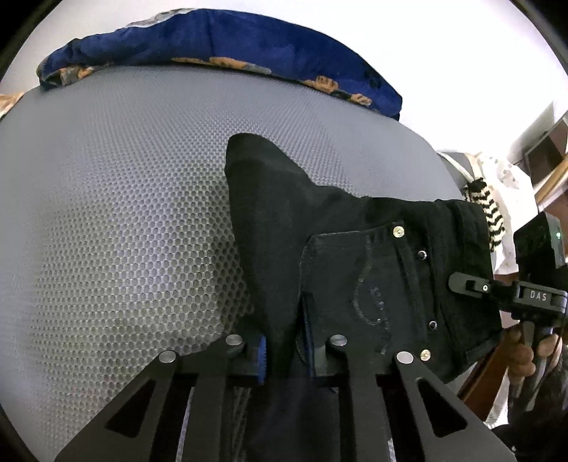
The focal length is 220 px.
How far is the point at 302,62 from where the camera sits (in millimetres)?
288

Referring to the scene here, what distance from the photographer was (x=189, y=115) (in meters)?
0.205

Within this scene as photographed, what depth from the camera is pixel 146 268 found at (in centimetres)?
12.8

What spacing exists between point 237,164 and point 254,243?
0.172 feet

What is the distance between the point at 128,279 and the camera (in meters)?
0.120

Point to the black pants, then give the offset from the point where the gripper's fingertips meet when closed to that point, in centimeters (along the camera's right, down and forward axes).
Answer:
[355,249], offset (5.4, -2.8, 3.3)

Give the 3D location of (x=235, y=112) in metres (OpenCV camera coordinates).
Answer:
(-0.063, -0.158, 0.235)

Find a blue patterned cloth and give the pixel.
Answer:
(227,50)

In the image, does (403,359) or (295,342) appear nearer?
(403,359)

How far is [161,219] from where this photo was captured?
14.8 cm

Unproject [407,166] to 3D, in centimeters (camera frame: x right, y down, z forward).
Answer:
(23.4, -14.4, 36.1)

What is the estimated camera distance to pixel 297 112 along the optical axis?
286 millimetres

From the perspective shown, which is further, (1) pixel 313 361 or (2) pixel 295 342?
(2) pixel 295 342

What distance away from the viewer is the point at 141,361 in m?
0.101

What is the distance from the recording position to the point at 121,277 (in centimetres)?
11.7

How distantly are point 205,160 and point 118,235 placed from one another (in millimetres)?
103

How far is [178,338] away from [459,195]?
2.249 ft

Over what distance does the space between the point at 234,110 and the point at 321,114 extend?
5.83 inches

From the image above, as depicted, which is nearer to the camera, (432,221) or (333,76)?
(432,221)
